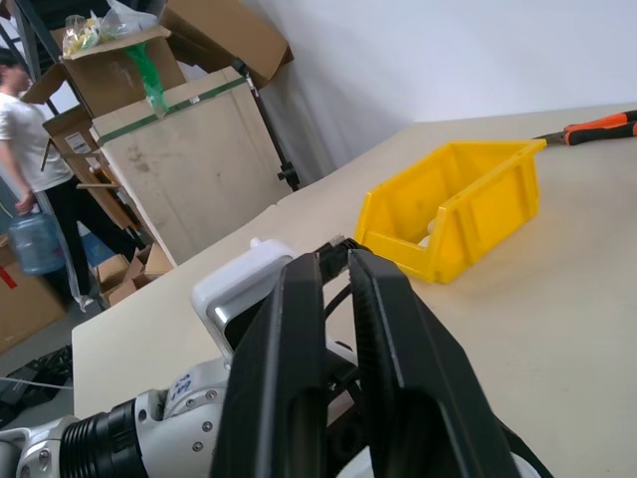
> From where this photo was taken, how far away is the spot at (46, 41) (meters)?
approximately 1.014 m
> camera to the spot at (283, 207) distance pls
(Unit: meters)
approximately 0.769 m
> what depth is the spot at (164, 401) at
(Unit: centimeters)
approximately 23.7 cm
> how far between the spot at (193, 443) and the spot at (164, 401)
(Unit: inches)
approximately 1.4 in
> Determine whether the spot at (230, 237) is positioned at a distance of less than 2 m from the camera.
yes
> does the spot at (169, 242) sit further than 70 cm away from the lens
yes
